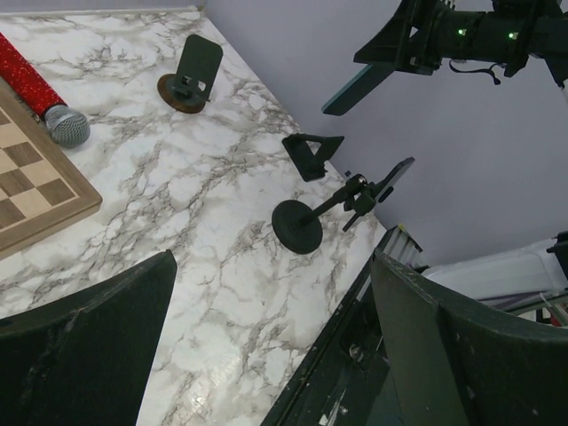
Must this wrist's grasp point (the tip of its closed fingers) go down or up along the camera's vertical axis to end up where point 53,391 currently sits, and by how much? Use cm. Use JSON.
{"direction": "down", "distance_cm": 1.8}

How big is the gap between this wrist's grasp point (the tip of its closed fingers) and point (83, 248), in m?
0.383

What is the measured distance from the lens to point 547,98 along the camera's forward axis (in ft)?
2.025

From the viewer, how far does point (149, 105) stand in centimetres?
61.0

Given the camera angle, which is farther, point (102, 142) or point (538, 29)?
point (102, 142)

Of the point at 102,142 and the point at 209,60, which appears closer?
the point at 102,142

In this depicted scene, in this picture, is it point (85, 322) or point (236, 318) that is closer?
point (85, 322)

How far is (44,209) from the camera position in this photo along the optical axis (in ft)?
1.344

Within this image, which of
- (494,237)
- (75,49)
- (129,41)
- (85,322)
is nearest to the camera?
(85,322)

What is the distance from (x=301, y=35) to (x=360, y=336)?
0.655 m

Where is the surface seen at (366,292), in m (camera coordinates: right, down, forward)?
(0.161, 0.152, 0.701)

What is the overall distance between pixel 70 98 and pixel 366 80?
0.457 meters

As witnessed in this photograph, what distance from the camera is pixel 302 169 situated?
760mm

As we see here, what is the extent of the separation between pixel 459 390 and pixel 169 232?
1.610ft

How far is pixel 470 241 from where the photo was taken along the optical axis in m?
0.809

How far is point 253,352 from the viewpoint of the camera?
504 mm

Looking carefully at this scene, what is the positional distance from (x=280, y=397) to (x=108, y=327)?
46.5cm

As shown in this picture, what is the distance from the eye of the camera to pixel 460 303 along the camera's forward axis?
8.9cm

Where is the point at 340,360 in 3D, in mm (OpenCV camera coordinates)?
(91, 243, 586)

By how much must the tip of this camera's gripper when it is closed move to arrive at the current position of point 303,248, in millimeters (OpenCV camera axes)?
(37, 38, 499)

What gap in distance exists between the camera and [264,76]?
87.5cm

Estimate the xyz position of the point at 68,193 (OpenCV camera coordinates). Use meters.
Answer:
(-0.274, -0.029, 0.434)

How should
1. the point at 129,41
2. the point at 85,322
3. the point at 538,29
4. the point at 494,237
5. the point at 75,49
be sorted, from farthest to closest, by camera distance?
the point at 494,237
the point at 129,41
the point at 75,49
the point at 538,29
the point at 85,322

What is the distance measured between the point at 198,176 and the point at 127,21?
1.191 ft

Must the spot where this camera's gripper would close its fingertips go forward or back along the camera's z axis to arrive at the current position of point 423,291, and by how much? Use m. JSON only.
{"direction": "back", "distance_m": 0.051}

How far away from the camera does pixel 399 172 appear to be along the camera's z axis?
0.501 meters

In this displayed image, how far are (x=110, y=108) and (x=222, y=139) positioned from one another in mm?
200
